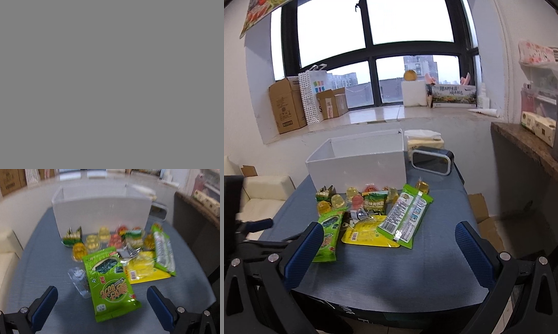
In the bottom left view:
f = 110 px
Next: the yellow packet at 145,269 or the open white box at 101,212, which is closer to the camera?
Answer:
the yellow packet
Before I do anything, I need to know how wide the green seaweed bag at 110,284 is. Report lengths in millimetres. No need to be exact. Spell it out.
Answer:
sixty-eight millimetres
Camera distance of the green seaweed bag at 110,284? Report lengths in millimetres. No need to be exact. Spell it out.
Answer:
one hundred eighty-six millimetres
